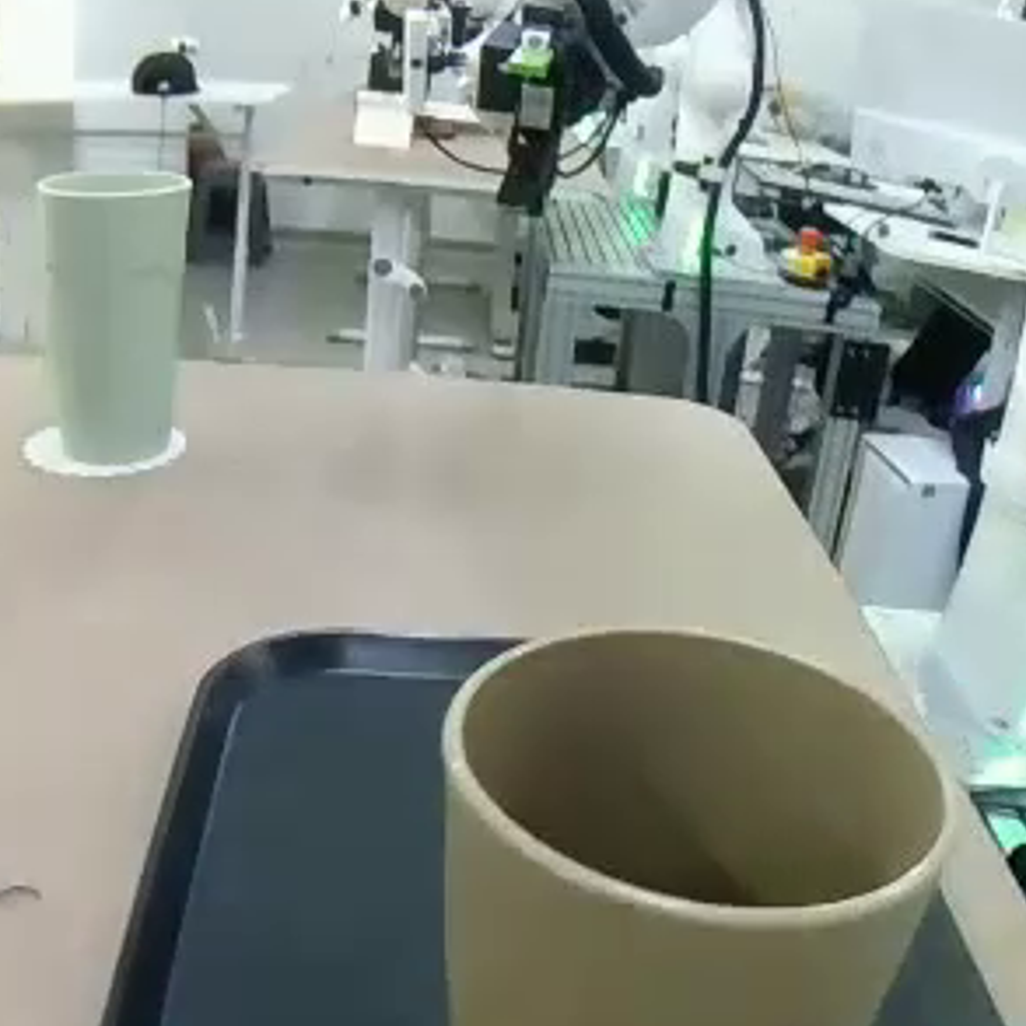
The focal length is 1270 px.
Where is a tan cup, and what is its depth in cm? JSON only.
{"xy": [698, 828], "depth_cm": 25.8}
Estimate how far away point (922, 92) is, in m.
2.156
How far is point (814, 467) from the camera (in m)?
2.752
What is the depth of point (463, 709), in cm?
21.7
